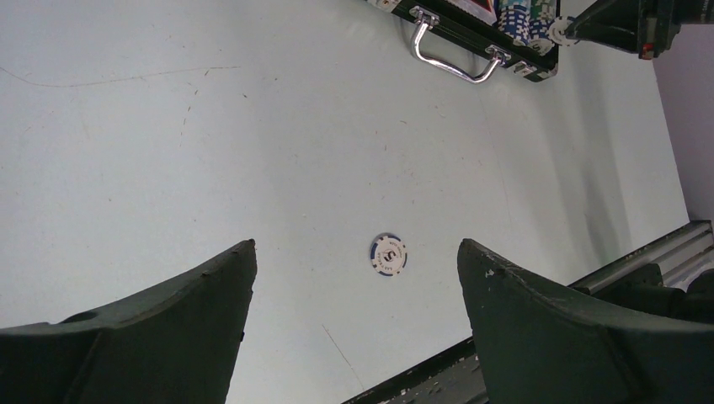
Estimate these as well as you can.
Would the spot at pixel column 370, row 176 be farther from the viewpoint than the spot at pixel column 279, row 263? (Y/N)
Y.
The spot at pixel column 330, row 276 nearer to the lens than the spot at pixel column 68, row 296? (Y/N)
N.
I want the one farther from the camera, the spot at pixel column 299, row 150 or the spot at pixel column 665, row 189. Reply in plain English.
In terms of distance to the camera, between the spot at pixel column 299, row 150 and the spot at pixel column 665, row 189 the larger belongs to the spot at pixel column 665, row 189.
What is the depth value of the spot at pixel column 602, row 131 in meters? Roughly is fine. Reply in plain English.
From the lens, the spot at pixel column 602, row 131 is about 0.54 m away.
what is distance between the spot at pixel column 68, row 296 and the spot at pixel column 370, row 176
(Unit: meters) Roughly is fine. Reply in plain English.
The straight-line distance between the spot at pixel column 68, row 296 and the spot at pixel column 370, row 176 is 0.25 m.
